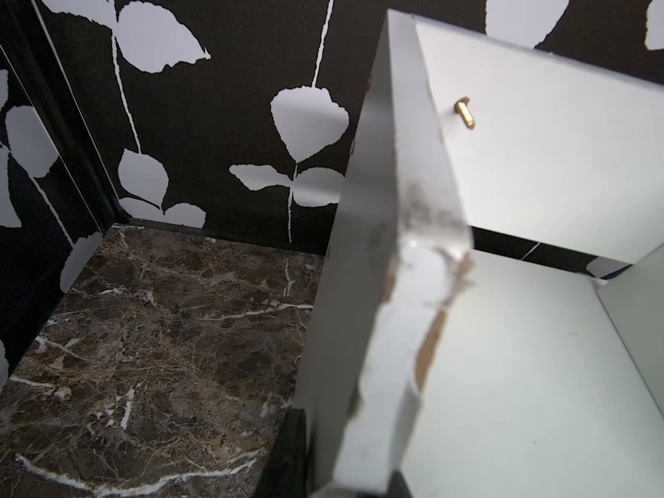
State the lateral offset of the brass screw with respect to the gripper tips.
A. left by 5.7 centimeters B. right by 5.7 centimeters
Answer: B
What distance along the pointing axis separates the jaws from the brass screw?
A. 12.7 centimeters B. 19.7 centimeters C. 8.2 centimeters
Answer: C
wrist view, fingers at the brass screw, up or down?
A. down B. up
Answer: B
